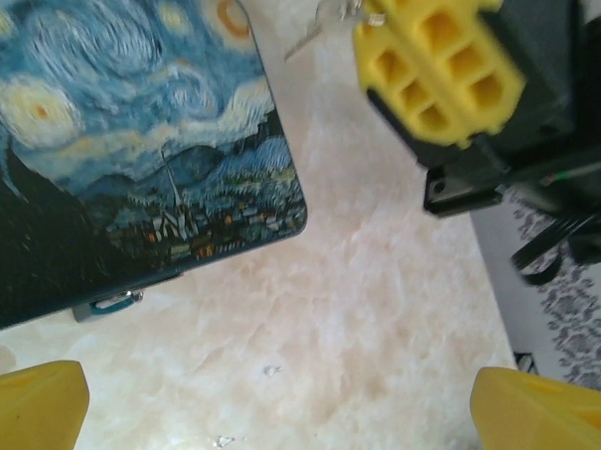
Query: Measure how far the key at [303, 41] is from the gripper's fingertips. Reply in plain English.
Result: Looks like 13.8 in.
Query: Does reaching the painted box at [115, 149] mean moving the hand left or right? Reply in plain English.
Result: Pretty sure it's left.
Query: How far off is the painted box at [115, 149] from whoever took this picture? Reply in plain English.
Result: The camera is 5.3 in from the painted box at [115, 149].
